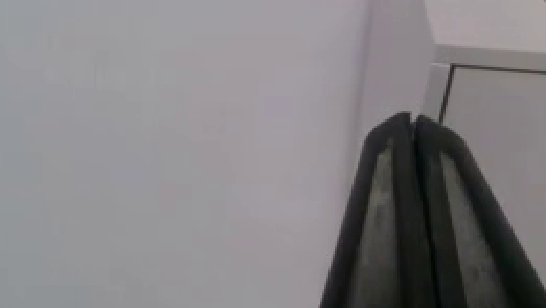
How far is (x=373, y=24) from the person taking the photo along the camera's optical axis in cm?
62.6

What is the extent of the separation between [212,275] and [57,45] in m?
0.342

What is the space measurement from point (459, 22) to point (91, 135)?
0.508 m

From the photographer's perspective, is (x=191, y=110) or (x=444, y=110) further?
(x=191, y=110)

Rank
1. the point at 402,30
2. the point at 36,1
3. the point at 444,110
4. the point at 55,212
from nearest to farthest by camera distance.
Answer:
the point at 444,110
the point at 402,30
the point at 36,1
the point at 55,212

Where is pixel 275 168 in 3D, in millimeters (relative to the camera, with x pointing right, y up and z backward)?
(4, -17, -769)

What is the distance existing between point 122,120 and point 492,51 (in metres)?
0.497

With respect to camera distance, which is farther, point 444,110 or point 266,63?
point 266,63

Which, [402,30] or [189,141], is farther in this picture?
[189,141]

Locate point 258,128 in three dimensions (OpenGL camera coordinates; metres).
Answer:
(-0.014, 0.026, -0.740)

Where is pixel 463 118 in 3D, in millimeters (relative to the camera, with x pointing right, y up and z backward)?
(100, 19, -349)

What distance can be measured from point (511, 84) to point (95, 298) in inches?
27.90

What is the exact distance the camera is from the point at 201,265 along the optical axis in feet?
2.847

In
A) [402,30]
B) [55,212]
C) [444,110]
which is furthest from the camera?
[55,212]

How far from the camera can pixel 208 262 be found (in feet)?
2.836

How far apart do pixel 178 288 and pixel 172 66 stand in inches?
12.67

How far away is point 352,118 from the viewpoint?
723 mm

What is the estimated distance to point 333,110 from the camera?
28.34 inches

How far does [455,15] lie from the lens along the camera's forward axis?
1.152ft

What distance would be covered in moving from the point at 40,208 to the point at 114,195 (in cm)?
8.8

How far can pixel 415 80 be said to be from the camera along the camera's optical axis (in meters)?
0.373

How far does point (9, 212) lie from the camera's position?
82.9cm

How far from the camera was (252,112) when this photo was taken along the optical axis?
2.389 ft
